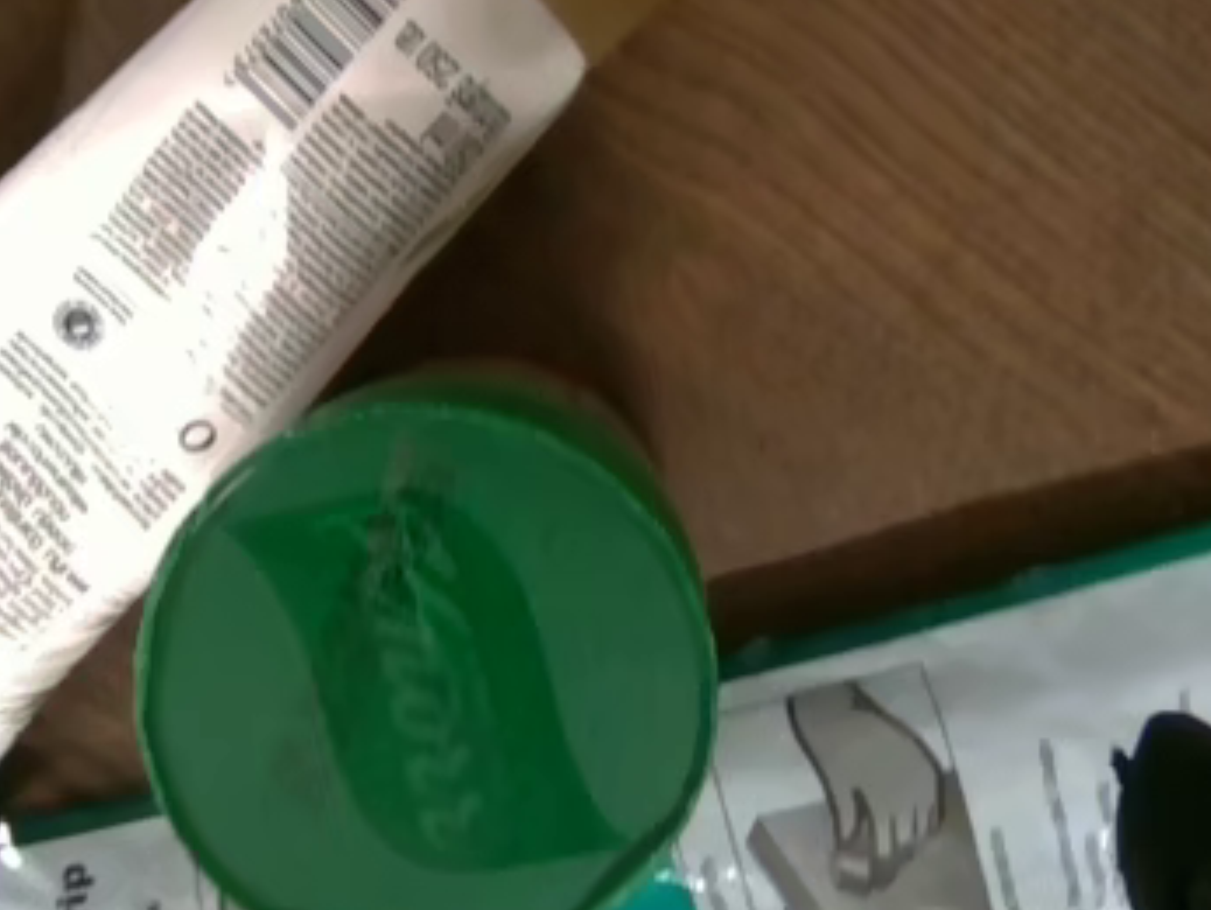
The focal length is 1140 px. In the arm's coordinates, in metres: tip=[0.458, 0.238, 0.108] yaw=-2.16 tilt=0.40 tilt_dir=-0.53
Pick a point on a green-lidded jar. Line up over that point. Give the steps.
Green-lidded jar: at (432, 642)
Going straight down, the gripper lands at: (532, 663)
Error right in the image ≈ -0.011 m
Error up in the image ≈ 0.002 m
Image right, in the arm's axes = (cos(yaw), sin(yaw)) = (cos(-2.16), sin(-2.16)) = (-0.556, -0.831)
Image up, in the arm's axes = (-sin(yaw), cos(yaw)) = (0.831, -0.556)
Move = error right * image right + error up * image up = -0.011 * (-0.556, -0.831) + 0.002 * (0.831, -0.556) = (0.008, 0.008) m
Goal = tip + move = (0.458, 0.238) + (0.008, 0.008) = (0.466, 0.246) m
Length of the move = sqrt(0.008^2 + 0.008^2) = 0.011 m
Lined up already (within 0.02 m)? 0.011 < 0.02, so yes
